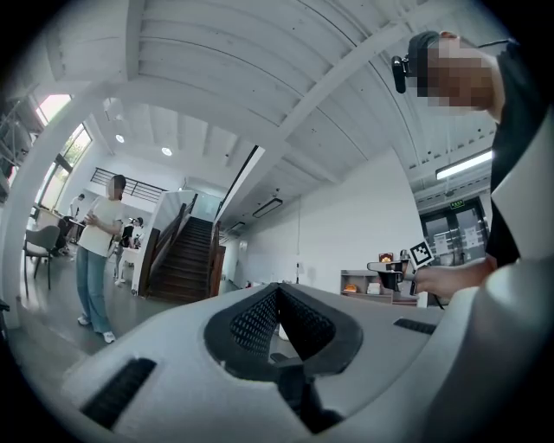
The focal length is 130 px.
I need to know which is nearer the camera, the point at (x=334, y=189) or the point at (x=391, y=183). point at (x=391, y=183)
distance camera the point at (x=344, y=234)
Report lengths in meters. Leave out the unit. 1.79
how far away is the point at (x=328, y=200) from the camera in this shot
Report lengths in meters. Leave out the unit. 2.25
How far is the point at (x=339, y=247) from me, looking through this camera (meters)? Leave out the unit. 1.81
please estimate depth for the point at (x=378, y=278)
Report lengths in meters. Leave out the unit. 1.22
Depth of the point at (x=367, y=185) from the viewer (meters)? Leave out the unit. 1.65
